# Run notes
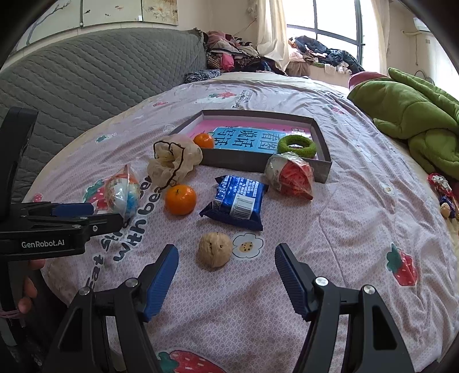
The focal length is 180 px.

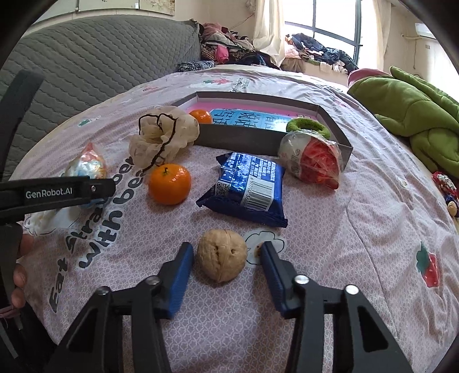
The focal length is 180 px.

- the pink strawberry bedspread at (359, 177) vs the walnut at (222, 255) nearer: walnut
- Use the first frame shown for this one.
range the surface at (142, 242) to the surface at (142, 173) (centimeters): 14.8
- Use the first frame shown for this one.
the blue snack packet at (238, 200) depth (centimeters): 18.6
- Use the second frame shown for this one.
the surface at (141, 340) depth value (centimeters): 4.0
